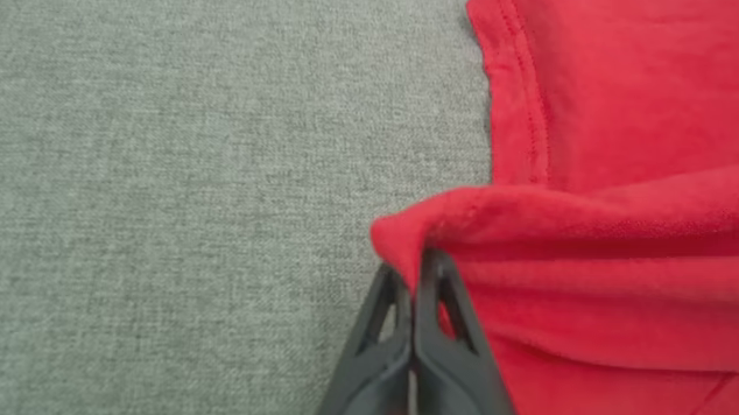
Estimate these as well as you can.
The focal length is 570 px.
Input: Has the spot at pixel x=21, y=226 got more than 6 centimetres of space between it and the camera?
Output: Yep.
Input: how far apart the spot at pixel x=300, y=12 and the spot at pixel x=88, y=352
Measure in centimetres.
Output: 13.1 centimetres.
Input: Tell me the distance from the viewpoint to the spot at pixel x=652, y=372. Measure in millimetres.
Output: 129 millimetres.
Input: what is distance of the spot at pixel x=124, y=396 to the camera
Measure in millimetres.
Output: 112 millimetres.
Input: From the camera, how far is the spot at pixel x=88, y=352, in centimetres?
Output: 11.6 centimetres.
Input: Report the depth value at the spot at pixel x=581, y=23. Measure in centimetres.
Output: 18.8 centimetres.
